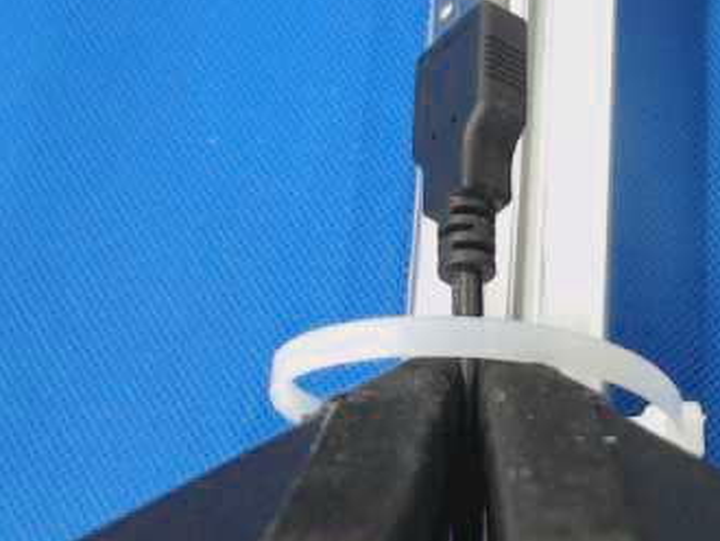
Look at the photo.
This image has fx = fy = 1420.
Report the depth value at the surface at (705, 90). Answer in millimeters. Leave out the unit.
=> 259
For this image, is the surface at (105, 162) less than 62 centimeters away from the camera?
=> Yes.
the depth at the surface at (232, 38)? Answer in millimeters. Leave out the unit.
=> 263
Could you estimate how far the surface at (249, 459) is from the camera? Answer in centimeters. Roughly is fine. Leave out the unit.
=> 12
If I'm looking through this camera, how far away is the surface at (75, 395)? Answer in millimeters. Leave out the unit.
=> 234
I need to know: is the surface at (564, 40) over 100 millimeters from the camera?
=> Yes.
